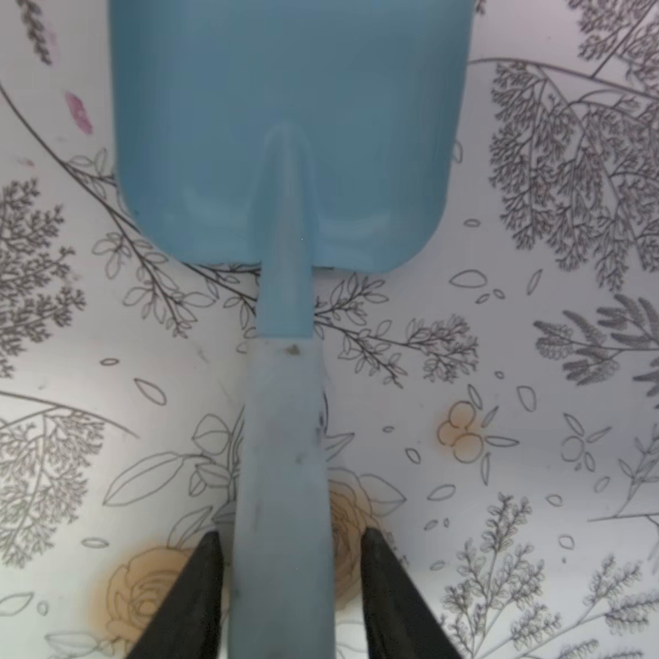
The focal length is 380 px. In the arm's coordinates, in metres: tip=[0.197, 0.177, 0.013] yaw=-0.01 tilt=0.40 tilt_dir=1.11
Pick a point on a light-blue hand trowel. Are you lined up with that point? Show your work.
Light-blue hand trowel: pixel (288, 105)
Going straight down, the gripper lands at: (290, 552)
Offset right in the image ≈ -0.001 m
Offset up in the image ≈ 0.101 m
Image right, in the arm's axes = (cos(yaw), sin(yaw)) = (cos(-0.01), sin(-0.01)) = (1.000, -0.010)
Image up, in the arm's axes = (-sin(yaw), cos(yaw)) = (0.010, 1.000)
Move = offset right · image right + offset up · image up = -0.001 · (1.000, -0.010) + 0.101 · (0.010, 1.000) = (0.000, 0.101) m
Goal = tip + move = (0.197, 0.177) + (0.000, 0.101) = (0.197, 0.278) m
Distance to move = √(0.000² + 0.101²) = 0.101 m
Lined up (within 0.02 m)? 0.101 ≥ 0.02, so no
